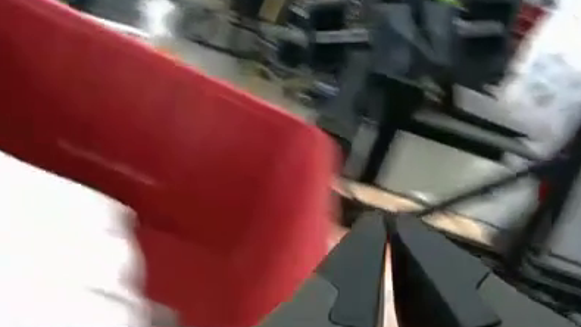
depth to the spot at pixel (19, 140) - 61.3cm
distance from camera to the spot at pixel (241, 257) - 61.1cm
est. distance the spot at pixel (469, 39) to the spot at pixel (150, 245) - 43.1cm
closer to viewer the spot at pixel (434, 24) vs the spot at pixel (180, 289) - the spot at pixel (434, 24)
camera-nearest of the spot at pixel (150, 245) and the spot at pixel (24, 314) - the spot at pixel (24, 314)
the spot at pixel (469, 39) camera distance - 42.4cm
